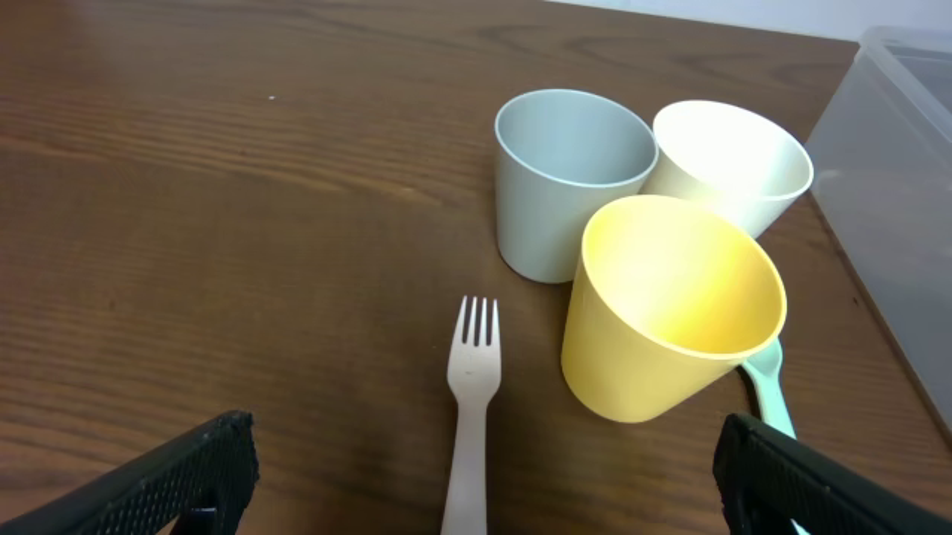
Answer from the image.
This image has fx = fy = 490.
(1) Where do I need to move, side to side and up and down, to be pointing at the container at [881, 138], in m? Use a full sentence.
Solution: The offset is 0.23 m to the right and 0.02 m up.
(2) Where along the depth axis is the container, counting from the camera, in m? Tell me briefly.
Solution: 0.28 m from the camera.
(3) How far are the gripper fingertips from the fork at [473, 376], in m? Tell me briefly.
Solution: That's about 0.14 m.
